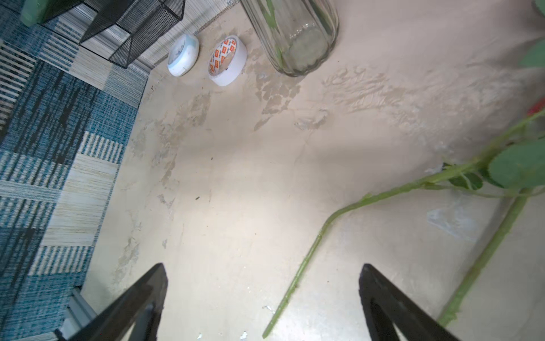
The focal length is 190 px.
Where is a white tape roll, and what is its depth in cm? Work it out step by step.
Location: (228, 59)
Edges: (212, 79), (241, 42)
Size in pixels = sqrt((241 - 212)^2 + (79 - 42)^2) = 47 px
Real size ≈ 8.8 cm
Distance from the camera = focal length * real size / size in pixels = 190 * 8.8 / 47 = 35.6 cm
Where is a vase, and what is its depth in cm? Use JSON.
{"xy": [309, 20], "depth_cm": 24.4}
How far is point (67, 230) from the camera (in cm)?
56.8
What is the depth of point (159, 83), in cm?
63.0
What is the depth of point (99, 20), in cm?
56.4
